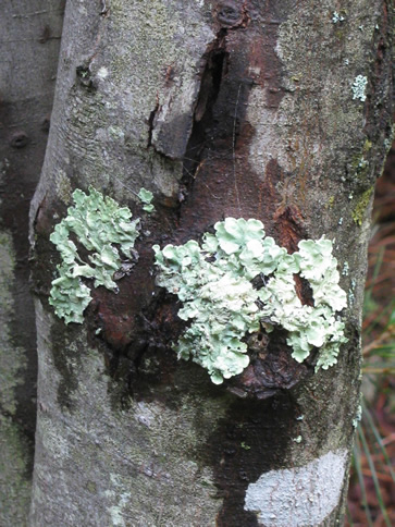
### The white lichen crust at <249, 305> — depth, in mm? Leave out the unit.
486

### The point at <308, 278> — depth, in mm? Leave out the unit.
501

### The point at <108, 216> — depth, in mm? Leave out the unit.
509

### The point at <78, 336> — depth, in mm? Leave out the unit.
532

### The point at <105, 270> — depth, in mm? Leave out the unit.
512

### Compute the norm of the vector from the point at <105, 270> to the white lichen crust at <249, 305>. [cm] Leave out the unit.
8.5

